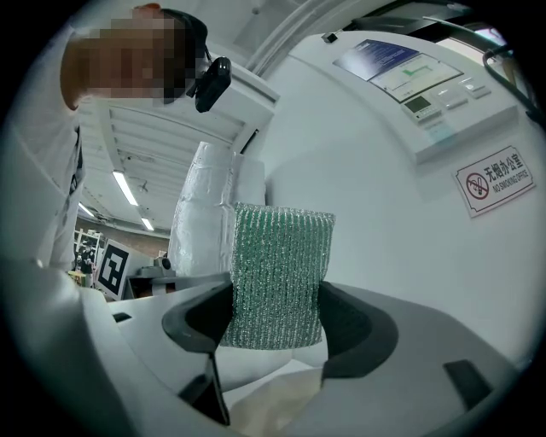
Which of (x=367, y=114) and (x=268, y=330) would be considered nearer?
(x=268, y=330)

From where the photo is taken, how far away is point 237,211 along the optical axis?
0.316ft

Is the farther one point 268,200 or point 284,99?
point 284,99

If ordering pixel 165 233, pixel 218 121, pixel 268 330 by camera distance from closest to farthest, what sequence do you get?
pixel 268 330 → pixel 218 121 → pixel 165 233

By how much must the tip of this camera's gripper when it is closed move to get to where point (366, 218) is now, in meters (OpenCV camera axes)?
(0.259, -0.052, 0.203)

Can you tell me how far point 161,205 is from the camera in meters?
2.70

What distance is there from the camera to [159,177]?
6.158 feet

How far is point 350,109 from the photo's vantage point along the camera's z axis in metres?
0.40

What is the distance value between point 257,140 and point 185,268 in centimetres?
123.3

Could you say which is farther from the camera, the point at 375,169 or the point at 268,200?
the point at 268,200

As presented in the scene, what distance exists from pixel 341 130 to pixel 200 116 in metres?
1.51

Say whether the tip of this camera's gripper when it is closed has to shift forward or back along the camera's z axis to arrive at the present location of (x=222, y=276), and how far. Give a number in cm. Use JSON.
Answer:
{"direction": "forward", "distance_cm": 3.3}

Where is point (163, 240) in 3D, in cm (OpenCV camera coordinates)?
(-415.8, 84.7, 389.5)

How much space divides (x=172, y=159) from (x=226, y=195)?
1.92 meters

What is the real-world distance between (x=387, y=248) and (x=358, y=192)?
179mm

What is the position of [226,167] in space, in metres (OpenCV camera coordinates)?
(-0.224, -0.233, 0.558)

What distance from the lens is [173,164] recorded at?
5.502ft

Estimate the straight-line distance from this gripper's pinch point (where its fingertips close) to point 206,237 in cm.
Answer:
37.8

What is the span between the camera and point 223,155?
1.868 ft

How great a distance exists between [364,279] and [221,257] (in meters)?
0.44

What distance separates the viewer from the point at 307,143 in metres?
0.56

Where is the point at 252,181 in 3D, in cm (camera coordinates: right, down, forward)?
(-11.1, -18.0, 61.8)

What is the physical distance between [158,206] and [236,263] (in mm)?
4077

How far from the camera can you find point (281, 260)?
0.09m

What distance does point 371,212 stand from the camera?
11.87 inches

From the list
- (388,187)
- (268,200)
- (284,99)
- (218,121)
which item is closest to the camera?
(388,187)

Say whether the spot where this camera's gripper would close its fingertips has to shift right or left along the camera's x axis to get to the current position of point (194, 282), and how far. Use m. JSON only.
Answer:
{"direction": "left", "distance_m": 0.082}
